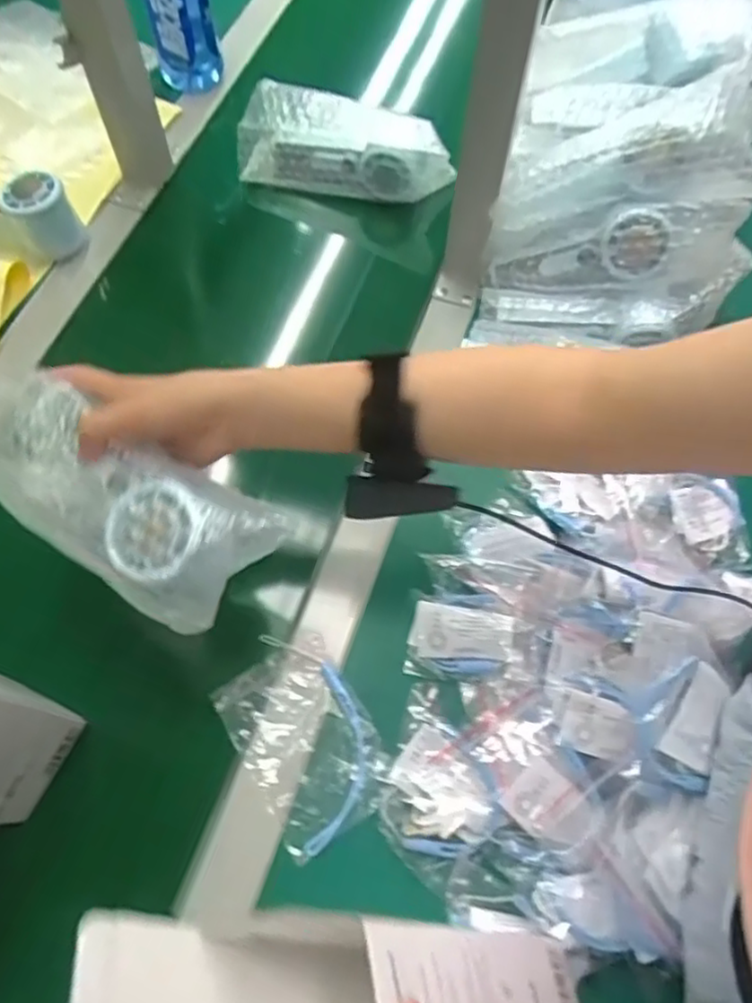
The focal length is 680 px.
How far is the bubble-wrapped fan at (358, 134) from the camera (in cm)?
66.8
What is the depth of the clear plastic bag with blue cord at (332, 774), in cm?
47.6
